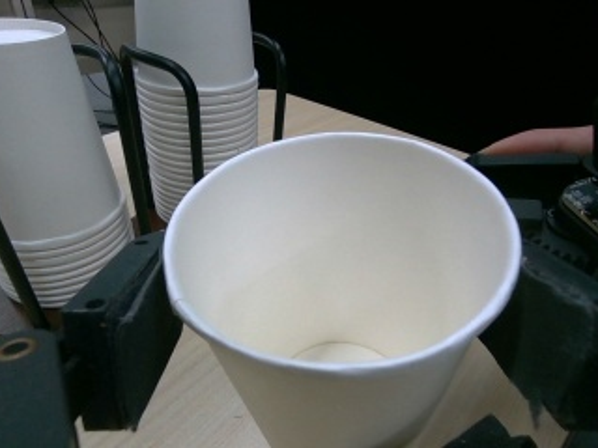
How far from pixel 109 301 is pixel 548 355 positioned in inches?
2.95

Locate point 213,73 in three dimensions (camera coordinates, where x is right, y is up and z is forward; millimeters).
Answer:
(-47, 83, 222)

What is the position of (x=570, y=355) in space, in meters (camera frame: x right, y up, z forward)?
(0.043, -0.021, 0.065)

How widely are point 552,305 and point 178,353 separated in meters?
0.187

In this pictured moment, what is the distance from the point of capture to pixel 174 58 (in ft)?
0.702

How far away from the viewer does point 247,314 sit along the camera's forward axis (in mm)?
109

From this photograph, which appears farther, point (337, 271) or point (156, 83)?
point (156, 83)

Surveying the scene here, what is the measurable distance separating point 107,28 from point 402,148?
177.5 centimetres

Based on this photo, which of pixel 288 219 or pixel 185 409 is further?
pixel 185 409

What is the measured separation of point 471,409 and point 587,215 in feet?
0.395

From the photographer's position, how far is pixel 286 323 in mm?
133

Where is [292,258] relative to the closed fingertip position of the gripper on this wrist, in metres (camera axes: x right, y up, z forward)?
(-0.010, -0.002, 0.003)

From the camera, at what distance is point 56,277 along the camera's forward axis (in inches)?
8.02

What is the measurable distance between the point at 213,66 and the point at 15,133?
0.102m

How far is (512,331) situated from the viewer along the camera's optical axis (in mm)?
78

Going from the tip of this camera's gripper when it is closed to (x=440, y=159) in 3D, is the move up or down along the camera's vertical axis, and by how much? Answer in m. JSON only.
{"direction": "up", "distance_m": 0.021}

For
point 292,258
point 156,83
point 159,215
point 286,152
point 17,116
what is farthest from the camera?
point 159,215

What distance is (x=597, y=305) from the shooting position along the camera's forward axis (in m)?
0.063

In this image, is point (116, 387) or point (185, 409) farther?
point (185, 409)

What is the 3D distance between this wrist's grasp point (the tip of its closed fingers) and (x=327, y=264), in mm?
10

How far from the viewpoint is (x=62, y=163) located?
18.2 centimetres

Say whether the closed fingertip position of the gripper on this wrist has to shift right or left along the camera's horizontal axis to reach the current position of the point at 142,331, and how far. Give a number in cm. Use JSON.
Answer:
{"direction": "left", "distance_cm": 3.7}

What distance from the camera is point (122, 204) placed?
0.734 ft

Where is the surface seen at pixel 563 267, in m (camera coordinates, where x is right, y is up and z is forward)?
(0.048, -0.008, 0.074)

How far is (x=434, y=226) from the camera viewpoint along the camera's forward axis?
94 mm

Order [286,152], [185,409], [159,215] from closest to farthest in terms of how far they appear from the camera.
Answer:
[286,152], [185,409], [159,215]

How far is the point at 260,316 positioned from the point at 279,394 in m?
0.053
